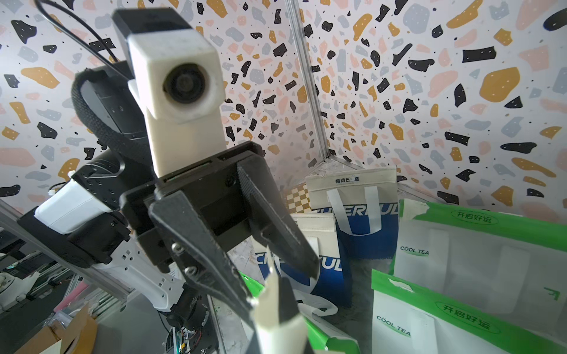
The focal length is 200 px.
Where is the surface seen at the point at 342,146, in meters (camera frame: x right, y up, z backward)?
(0.288, 0.125, -0.905)

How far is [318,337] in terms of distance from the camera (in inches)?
9.18

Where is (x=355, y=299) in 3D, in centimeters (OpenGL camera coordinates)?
(18.9, -28.5, -49.1)

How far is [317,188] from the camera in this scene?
0.476m

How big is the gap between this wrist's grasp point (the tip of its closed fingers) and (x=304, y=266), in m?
0.020

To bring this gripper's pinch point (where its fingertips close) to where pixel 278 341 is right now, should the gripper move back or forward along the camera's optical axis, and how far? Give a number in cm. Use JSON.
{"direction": "back", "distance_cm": 3.4}

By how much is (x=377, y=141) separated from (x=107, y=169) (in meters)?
0.759

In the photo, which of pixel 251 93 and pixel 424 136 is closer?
pixel 424 136

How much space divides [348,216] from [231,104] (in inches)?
21.69

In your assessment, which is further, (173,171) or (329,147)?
(329,147)

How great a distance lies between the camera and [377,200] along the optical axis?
17.02 inches

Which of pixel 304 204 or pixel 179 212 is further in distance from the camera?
pixel 304 204

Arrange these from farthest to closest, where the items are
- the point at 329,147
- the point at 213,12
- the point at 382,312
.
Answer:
1. the point at 329,147
2. the point at 213,12
3. the point at 382,312

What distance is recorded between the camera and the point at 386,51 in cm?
54.2

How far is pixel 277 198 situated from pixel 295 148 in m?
0.832

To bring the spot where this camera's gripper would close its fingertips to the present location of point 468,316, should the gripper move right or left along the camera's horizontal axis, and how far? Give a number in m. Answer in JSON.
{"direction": "right", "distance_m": 0.203}

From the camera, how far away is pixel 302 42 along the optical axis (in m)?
0.760

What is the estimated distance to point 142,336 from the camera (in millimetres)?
602

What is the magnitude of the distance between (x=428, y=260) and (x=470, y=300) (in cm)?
7.3

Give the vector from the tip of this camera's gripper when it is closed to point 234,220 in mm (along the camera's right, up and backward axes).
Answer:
(-36, 17, -63)

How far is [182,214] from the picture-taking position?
0.355 feet

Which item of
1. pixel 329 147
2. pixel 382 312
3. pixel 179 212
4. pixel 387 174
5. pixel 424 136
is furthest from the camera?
pixel 329 147

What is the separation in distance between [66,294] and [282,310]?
1311 millimetres

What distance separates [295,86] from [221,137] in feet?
2.504

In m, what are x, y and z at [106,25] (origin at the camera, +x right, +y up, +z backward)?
(-0.460, 0.371, -0.525)

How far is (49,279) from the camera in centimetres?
96.8

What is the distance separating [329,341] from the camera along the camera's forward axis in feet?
0.752
